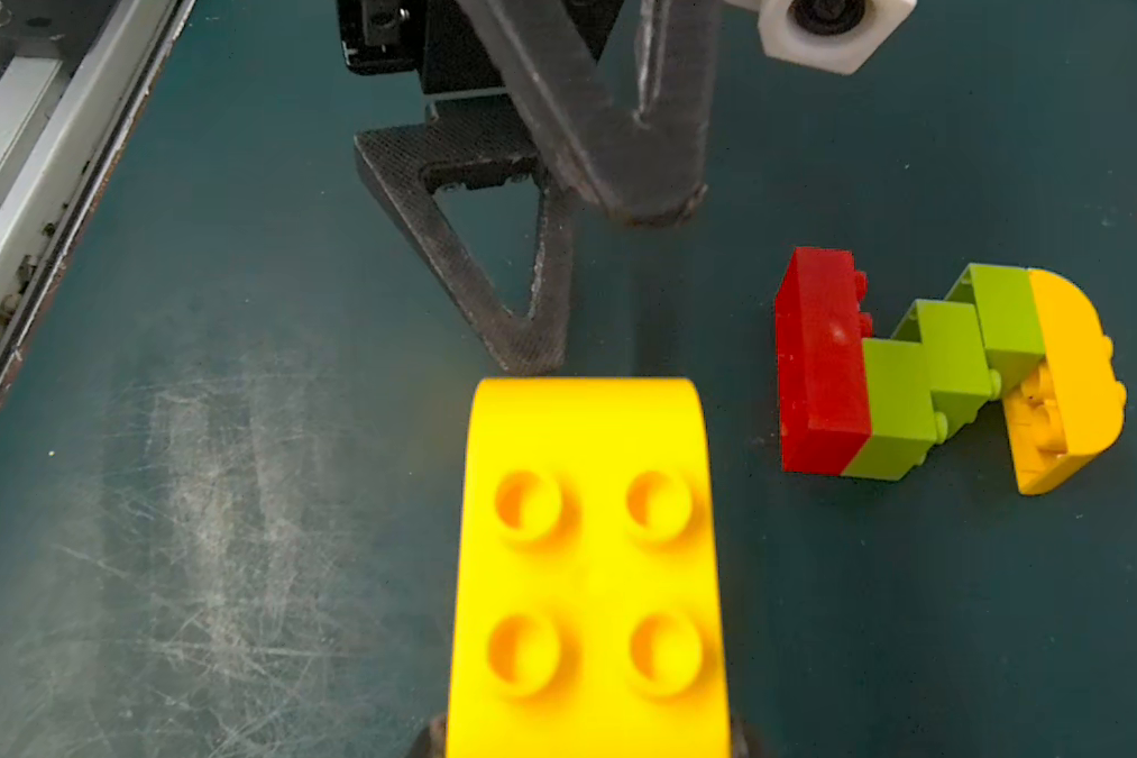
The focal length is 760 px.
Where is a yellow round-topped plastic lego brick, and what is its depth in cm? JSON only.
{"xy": [585, 699], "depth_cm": 8.5}
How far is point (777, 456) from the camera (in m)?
0.260
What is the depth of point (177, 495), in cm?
24.2
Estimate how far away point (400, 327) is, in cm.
27.8
